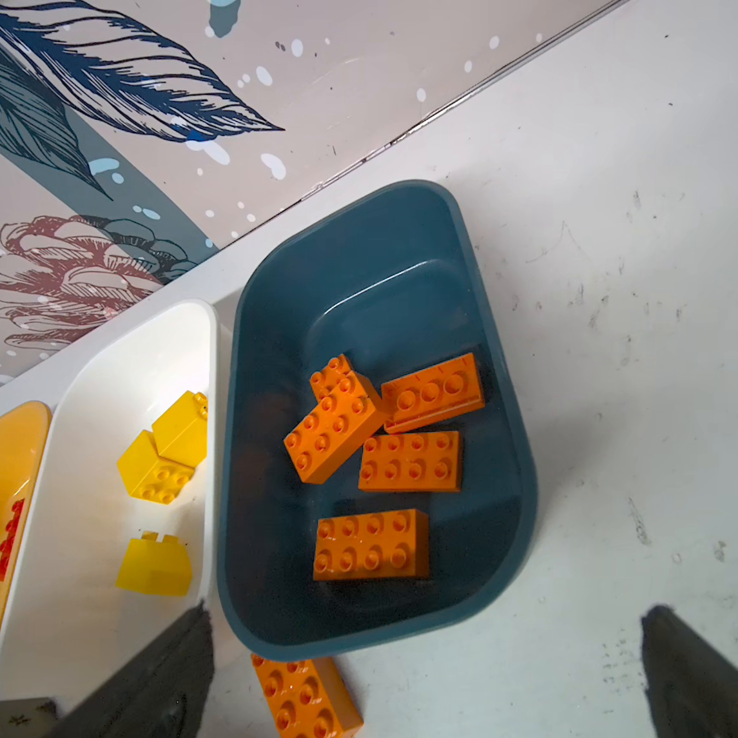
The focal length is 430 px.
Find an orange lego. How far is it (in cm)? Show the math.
Pixel: (305, 703)
Edge pixels: (274, 717), (347, 689)
Size in the image = √((347 − 274)² + (717 − 689)²) = 78 px
True size ≈ 3.8 cm
Distance = focal length × true size / size in the image = 430 × 3.8 / 78 = 20.9 cm
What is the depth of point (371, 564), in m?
0.231
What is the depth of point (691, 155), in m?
0.279
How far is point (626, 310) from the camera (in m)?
0.255
